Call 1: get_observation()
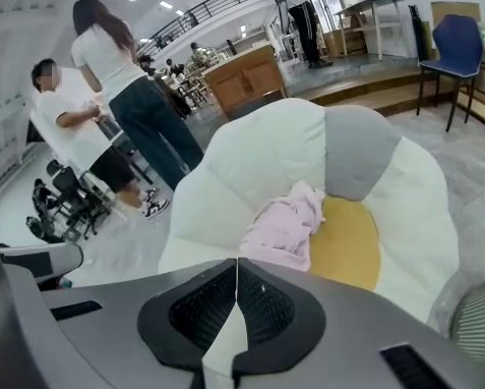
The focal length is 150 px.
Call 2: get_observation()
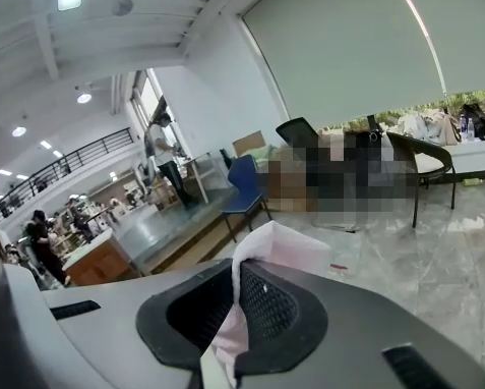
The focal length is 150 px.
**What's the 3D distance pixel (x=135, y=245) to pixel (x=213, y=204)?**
They're about 1.401 meters apart.

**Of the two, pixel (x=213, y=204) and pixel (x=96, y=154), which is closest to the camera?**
Should be pixel (x=213, y=204).

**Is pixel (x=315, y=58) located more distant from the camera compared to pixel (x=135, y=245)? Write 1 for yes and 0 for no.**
0

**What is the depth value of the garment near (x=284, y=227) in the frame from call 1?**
That's 0.339 meters.

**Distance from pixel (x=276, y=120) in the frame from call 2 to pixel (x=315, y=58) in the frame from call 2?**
Close to 0.839 meters.

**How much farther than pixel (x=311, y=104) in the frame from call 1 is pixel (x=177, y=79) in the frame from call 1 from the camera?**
Roughly 2.454 meters farther from the camera.

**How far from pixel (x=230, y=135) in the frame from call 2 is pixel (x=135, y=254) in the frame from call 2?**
approx 2.233 meters

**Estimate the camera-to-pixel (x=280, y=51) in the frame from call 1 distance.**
Estimated at 4.168 meters.

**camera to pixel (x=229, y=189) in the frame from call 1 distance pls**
It's about 0.510 meters away.

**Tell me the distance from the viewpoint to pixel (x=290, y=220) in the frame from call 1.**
Its depth is about 0.345 meters.

